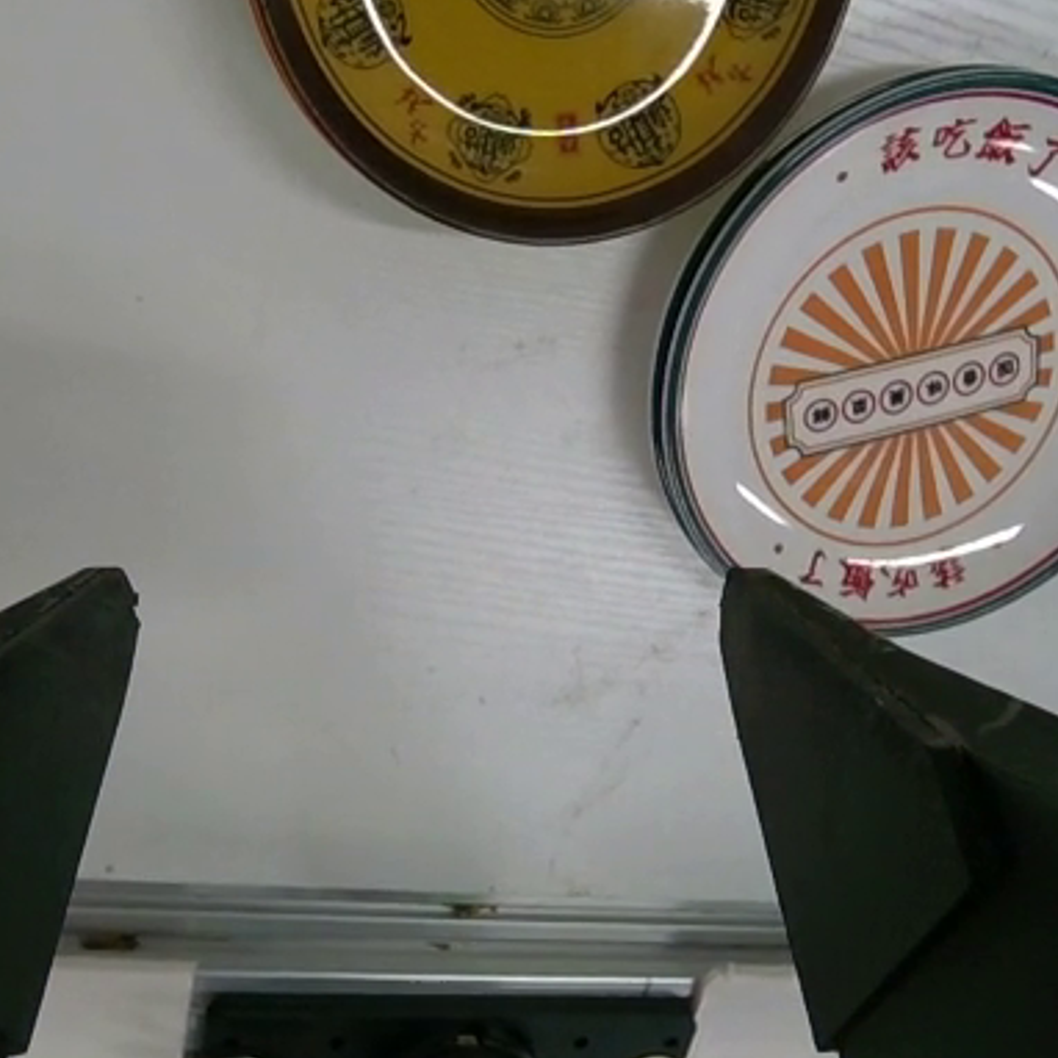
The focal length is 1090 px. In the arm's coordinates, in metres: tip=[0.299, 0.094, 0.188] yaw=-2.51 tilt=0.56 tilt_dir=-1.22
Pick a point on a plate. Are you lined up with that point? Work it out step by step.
Plate: pixel (549, 6)
Spot straight below the gripper: (337, 322)
Gap right in the picture ≈ 0.054 m
Gap up in the picture ≈ 0.083 m
Picture right, in the arm's axes = (cos(yaw), sin(yaw)) = (cos(-2.51), sin(-2.51)) = (-0.807, -0.590)
Picture up, in the arm's axes = (-sin(yaw), cos(yaw)) = (0.590, -0.807)
Move = gap right × picture right + gap up × picture up = 0.054 × (-0.807, -0.590) + 0.083 × (0.590, -0.807) = (0.005, -0.099) m
Goal = tip + move = (0.299, 0.094) + (0.005, -0.099) = (0.304, -0.005) m
Length of the move = √(0.005² + (-0.099)²) = 0.099 m
Lined up (within 0.02 m)? 0.099 ≥ 0.02, so no
